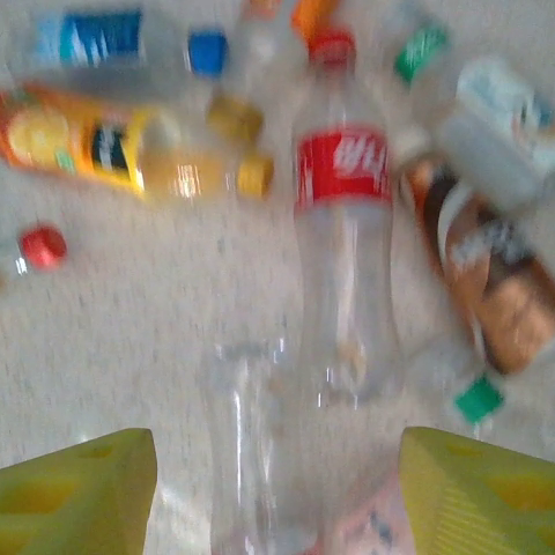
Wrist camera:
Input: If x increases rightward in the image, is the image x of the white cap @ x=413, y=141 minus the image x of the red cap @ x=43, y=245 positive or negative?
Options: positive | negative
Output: positive
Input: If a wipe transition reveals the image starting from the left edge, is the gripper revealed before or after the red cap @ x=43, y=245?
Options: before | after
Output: after
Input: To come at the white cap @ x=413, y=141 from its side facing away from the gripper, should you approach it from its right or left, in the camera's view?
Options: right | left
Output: right
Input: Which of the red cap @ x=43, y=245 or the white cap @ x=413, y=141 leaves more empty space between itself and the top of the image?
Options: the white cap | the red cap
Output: the red cap
